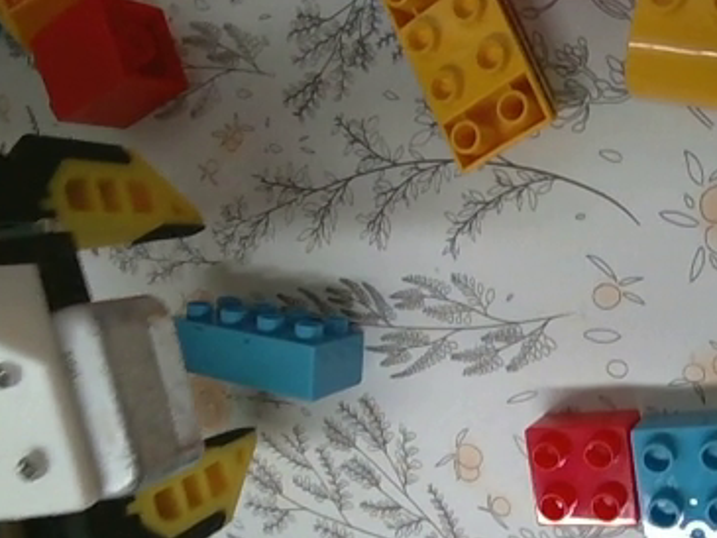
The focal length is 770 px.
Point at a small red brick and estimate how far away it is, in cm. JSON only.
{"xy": [586, 468], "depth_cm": 23.2}
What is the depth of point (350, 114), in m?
0.262
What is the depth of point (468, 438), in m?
0.267
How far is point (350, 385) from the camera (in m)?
0.275
